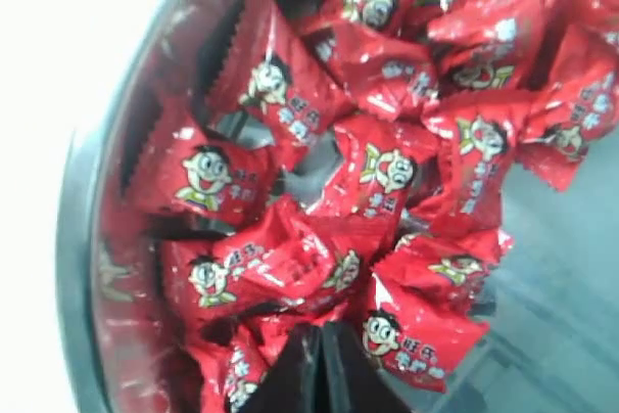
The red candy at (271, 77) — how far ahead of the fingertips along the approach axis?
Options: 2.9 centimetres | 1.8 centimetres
2.9 centimetres
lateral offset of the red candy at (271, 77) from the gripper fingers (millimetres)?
left: 13 millimetres
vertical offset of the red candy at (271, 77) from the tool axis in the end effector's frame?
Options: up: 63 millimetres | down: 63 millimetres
up: 63 millimetres
